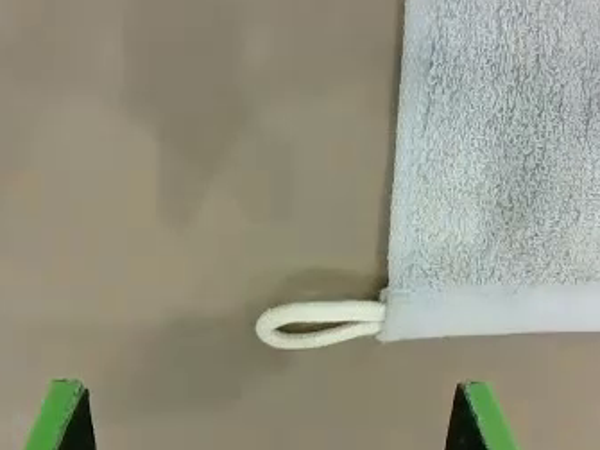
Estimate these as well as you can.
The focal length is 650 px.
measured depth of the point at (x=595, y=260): 0.186 metres
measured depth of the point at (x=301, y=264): 0.183 metres
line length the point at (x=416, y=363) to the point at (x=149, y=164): 0.101 metres
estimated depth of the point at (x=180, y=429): 0.204 metres
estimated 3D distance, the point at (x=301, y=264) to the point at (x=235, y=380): 0.045 metres
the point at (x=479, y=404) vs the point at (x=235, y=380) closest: the point at (x=479, y=404)
